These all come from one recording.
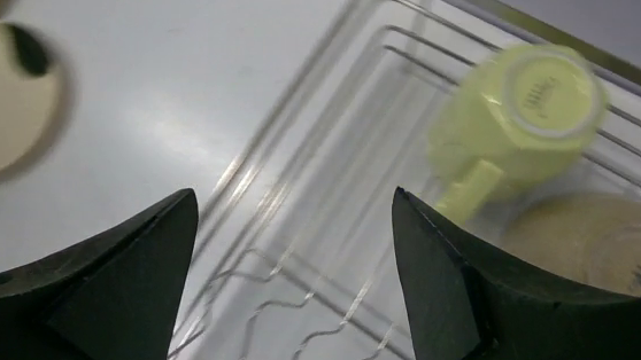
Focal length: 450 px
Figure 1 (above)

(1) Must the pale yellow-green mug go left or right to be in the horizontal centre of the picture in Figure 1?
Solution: left
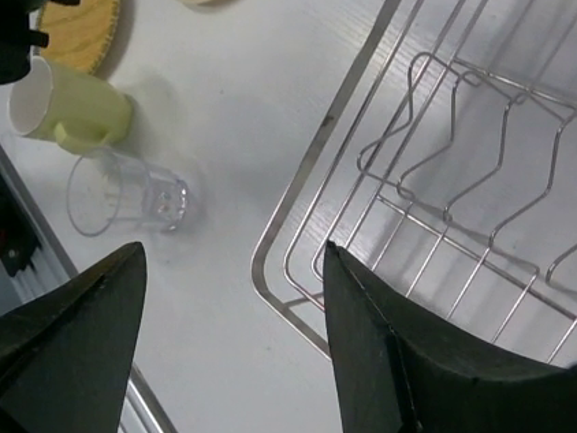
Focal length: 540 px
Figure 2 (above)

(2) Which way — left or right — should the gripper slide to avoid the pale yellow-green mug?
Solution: right
